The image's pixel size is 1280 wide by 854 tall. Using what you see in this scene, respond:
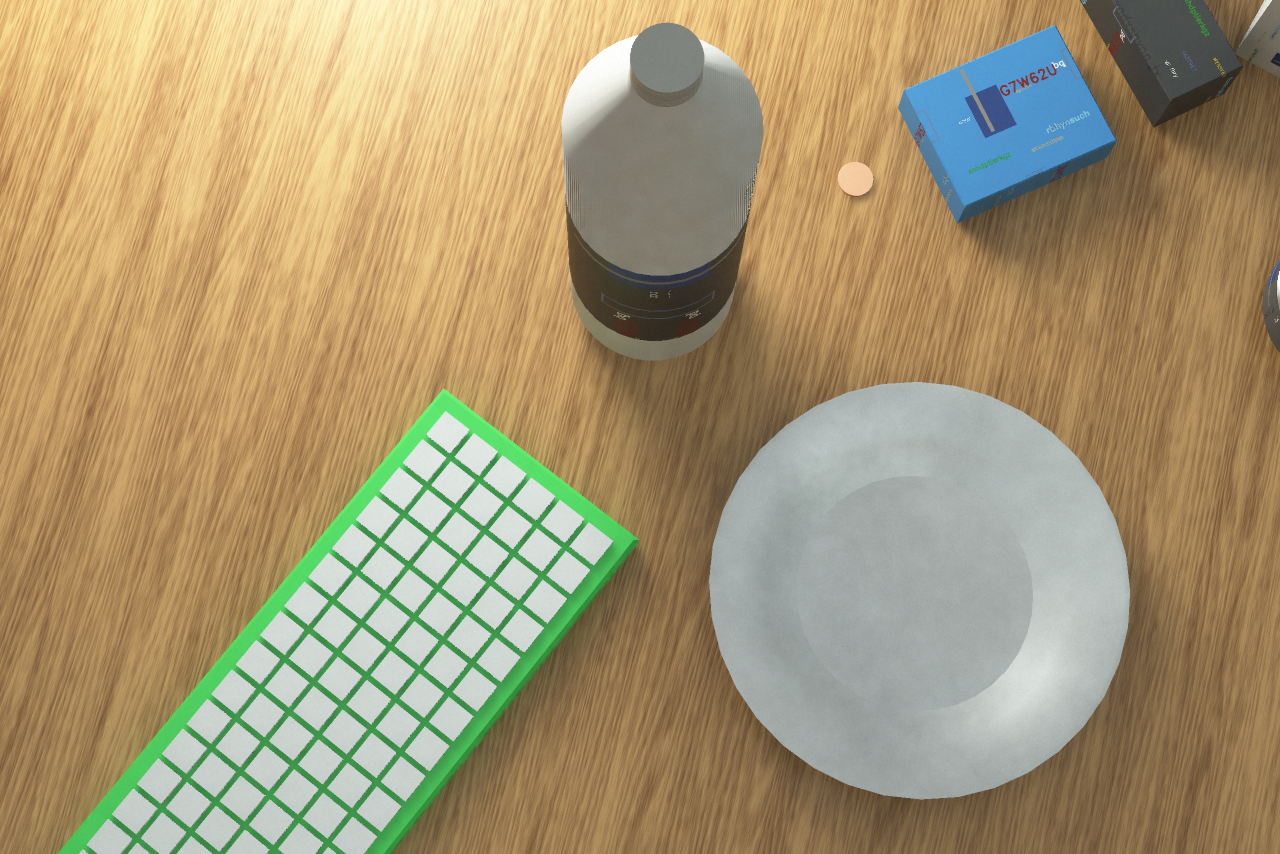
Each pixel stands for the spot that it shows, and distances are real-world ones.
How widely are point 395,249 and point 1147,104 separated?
41.4 cm

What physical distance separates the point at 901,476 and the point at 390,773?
30.5cm

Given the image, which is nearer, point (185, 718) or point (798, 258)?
point (185, 718)

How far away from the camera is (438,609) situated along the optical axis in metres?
1.147

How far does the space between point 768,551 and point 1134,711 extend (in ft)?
0.672

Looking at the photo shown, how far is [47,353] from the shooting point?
1.192 metres

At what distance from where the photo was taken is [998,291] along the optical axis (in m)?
1.207

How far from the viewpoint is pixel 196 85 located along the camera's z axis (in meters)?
1.227

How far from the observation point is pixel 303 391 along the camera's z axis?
118.9 centimetres

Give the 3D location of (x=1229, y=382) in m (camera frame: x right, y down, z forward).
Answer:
(0.313, -0.024, 1.197)

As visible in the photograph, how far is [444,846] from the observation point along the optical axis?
1137 millimetres

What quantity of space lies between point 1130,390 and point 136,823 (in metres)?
0.560

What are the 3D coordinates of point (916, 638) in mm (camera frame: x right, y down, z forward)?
(142, 109, 1160)

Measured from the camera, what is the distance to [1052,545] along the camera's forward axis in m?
1.167

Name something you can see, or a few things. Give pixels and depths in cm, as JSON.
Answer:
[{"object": "plate", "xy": [919, 590], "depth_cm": 116.6}, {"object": "bottle", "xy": [658, 190], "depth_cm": 95.5}]

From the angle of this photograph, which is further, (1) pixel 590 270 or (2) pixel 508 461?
(2) pixel 508 461

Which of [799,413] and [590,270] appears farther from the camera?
[799,413]

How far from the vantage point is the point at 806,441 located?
1.168 meters
